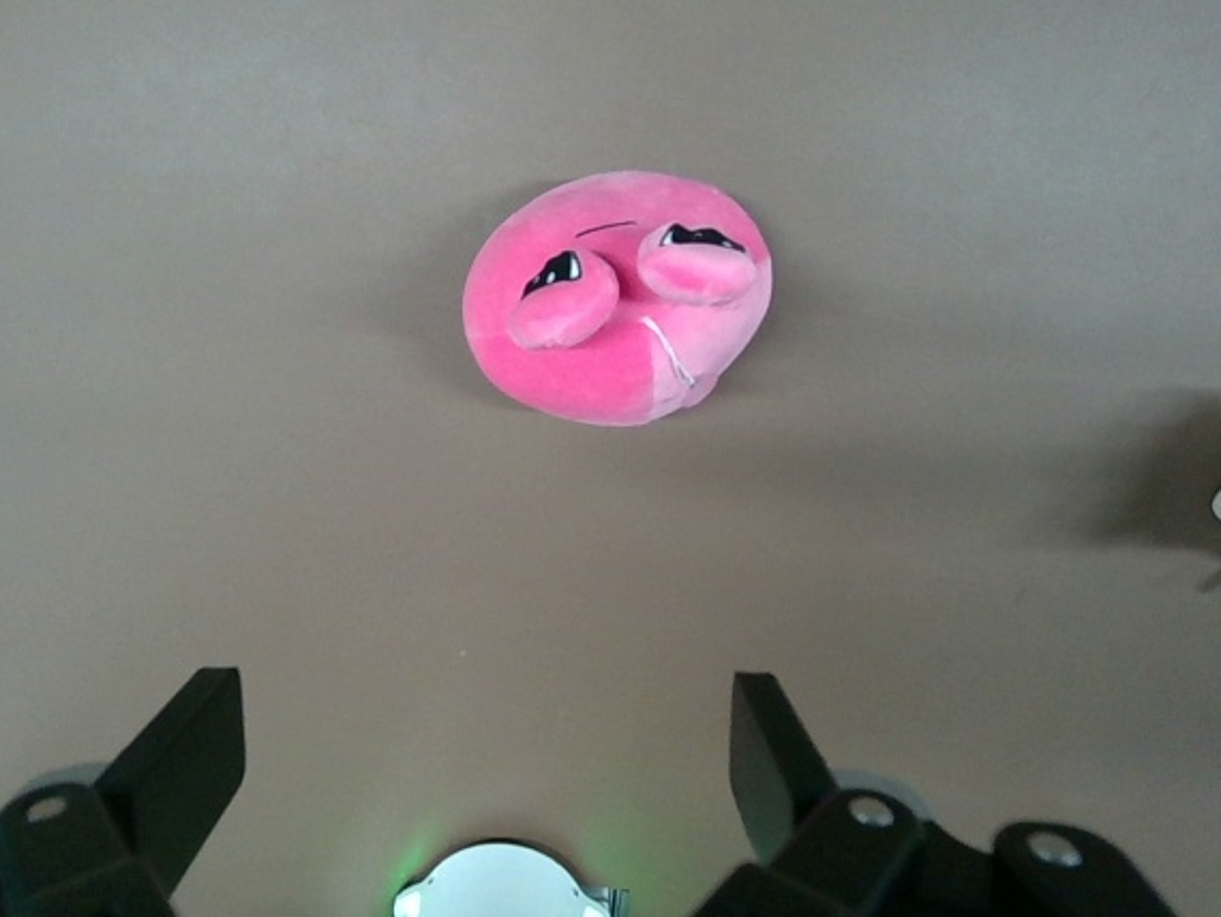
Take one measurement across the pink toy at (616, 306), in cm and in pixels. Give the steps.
Physical size ≈ 15.1 cm
Edges: (616, 172), (616, 425)
Size in the image = 425 - 172 = 253 px
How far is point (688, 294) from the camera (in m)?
0.408
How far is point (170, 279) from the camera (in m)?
0.581
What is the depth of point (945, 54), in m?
0.527
